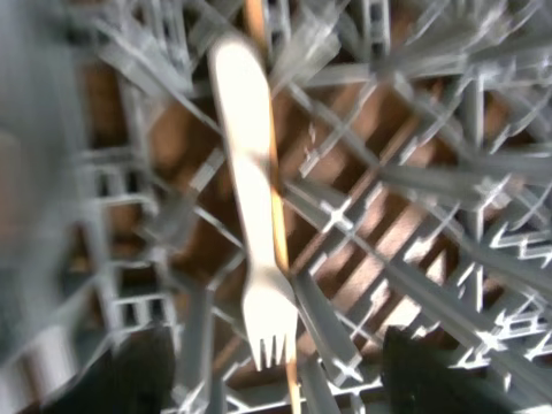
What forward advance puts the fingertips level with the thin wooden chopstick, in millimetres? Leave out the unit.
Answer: 85
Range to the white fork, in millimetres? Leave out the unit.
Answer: 171
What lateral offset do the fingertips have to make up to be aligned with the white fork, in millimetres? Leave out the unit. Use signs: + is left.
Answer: 11
